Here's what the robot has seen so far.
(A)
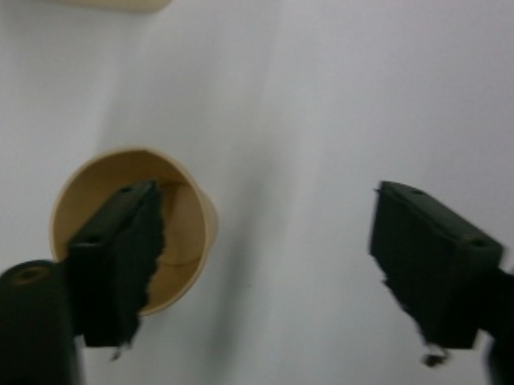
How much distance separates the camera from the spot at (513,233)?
roughly 21.9 cm
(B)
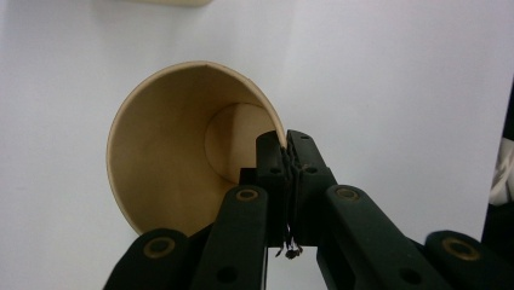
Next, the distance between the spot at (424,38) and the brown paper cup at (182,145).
roughly 22.4 cm
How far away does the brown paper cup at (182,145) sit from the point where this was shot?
roughly 15.8 cm
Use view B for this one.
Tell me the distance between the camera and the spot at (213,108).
roughly 16.5 cm
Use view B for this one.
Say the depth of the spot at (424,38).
roughly 22.8 cm
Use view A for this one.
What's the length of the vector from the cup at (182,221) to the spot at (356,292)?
roughly 12.0 cm
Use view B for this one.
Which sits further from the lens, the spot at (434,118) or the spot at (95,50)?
the spot at (95,50)
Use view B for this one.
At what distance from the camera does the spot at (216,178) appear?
roughly 18.0 cm
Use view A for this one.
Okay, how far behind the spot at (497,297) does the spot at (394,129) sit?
roughly 15.2 cm
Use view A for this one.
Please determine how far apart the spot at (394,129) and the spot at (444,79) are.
roughly 4.3 cm
